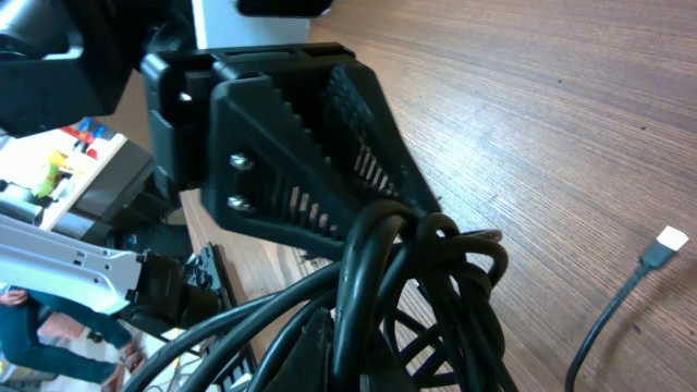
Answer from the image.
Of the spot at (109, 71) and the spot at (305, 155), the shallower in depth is the spot at (305, 155).
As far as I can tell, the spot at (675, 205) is 28.8cm from the camera.
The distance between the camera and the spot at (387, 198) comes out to 14.8cm.
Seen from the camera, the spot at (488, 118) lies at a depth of 43.4cm.
